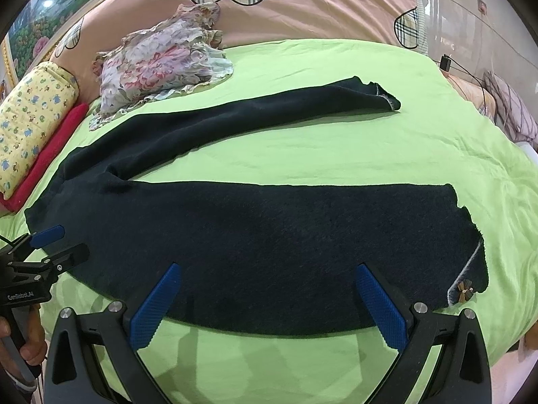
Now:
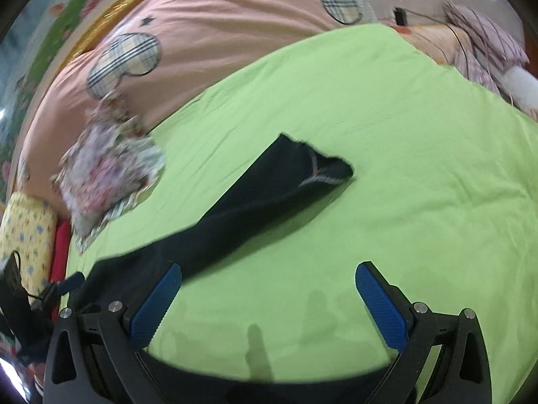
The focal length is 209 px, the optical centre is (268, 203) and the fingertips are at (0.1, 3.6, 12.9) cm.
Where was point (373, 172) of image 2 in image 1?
[411, 114]
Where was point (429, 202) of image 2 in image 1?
[443, 138]
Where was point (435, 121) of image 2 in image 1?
[451, 114]
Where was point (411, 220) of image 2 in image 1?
[433, 139]
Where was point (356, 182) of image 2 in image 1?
[400, 113]
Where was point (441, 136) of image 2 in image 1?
[453, 120]
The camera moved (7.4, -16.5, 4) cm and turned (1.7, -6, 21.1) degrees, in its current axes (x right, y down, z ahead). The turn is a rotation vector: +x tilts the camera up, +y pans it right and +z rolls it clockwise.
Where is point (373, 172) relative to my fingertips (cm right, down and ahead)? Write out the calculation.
Same point in image 1: (411, 114)
Lens distortion: too large to triangulate
Estimated depth ≈ 17.7 cm
Right of the camera ≈ 9.9 cm
Down from the camera ≈ -3.0 cm
From the fingertips = (right, down, depth) − fingertips = (9.9, -3.0, 17.7) − (0.1, 3.6, 12.9) = (9.8, -6.6, 4.8) cm
Between the fingers? no
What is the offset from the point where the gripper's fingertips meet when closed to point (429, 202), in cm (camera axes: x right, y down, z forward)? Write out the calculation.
Same point in image 1: (443, 138)
Lens distortion: too large to triangulate
Estimated depth ≈ 13.6 cm
Right of the camera ≈ 13.5 cm
Down from the camera ≈ -0.1 cm
From the fingertips = (right, down, depth) − fingertips = (13.5, -0.1, 13.6) − (0.1, 3.6, 12.9) = (13.4, -3.7, 0.7) cm
Between the fingers? no
